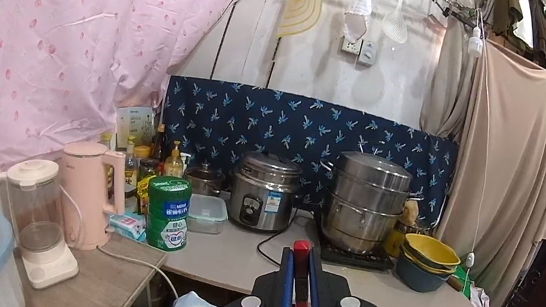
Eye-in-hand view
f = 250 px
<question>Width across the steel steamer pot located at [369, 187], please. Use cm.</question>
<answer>Around 26.7 cm</answer>
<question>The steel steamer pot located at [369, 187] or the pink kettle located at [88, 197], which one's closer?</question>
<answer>The pink kettle</answer>
